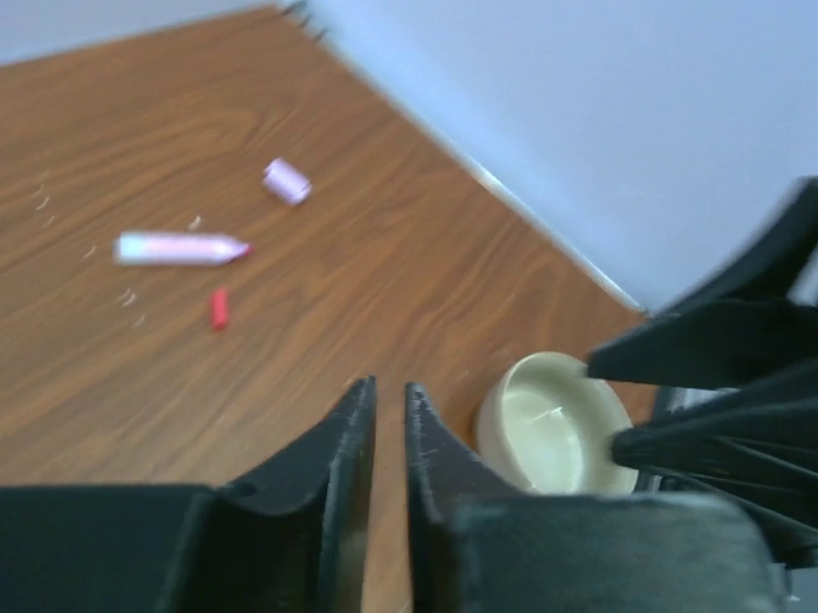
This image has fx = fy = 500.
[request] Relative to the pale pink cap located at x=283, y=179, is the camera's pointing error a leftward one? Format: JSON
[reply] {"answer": "no"}
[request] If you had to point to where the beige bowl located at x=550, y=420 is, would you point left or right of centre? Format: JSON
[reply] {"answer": "right"}
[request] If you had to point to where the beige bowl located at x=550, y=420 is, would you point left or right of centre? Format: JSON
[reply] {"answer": "right"}
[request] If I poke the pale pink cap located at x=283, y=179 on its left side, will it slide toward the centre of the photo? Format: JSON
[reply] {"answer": "yes"}
